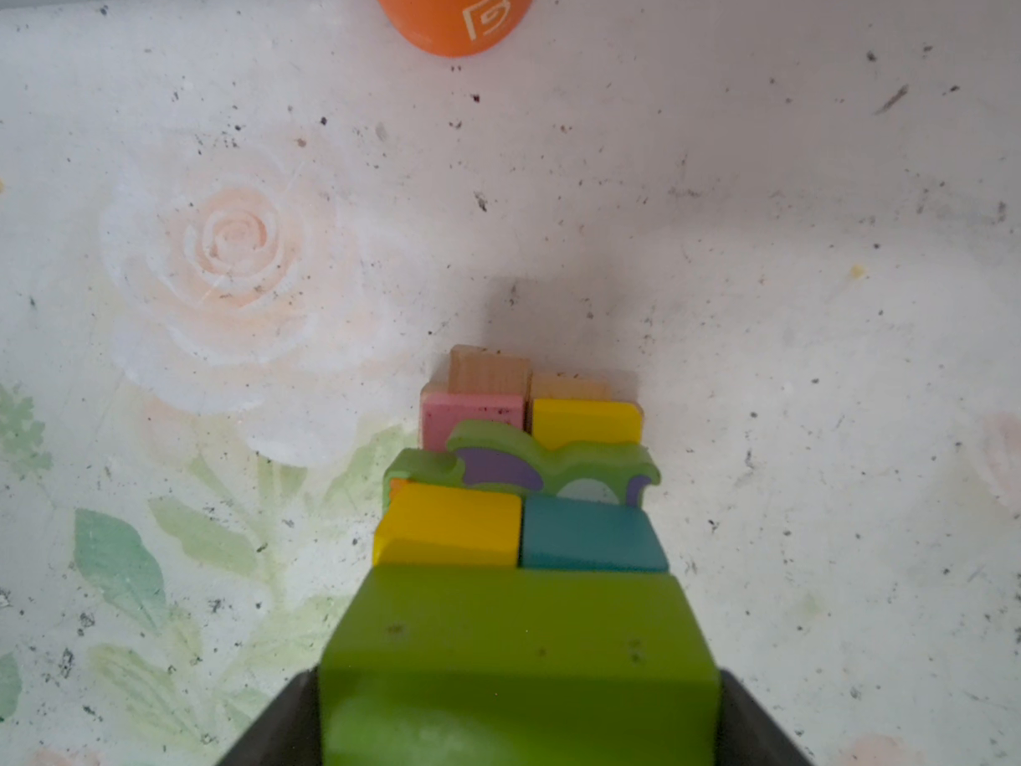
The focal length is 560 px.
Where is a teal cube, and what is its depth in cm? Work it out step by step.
Position in the image: (592, 537)
Endpoints: (521, 530), (656, 537)
Apparent span = √((656 - 521)² + (537 - 530)²) = 135 px
True span ≈ 3.0 cm
Depth = focal length · true span / apparent span = 560 · 3.0 / 135 = 12.4 cm
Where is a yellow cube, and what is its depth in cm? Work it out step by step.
Position in the image: (449, 533)
Endpoints: (381, 521), (520, 534)
Apparent span = √((520 - 381)² + (534 - 521)²) = 140 px
True span ≈ 3.0 cm
Depth = focal length · true span / apparent span = 560 · 3.0 / 140 = 12.0 cm
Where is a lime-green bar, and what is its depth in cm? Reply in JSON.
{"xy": [519, 686], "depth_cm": 8.4}
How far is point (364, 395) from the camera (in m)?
0.203
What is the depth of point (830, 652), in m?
0.211
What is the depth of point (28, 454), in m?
0.215
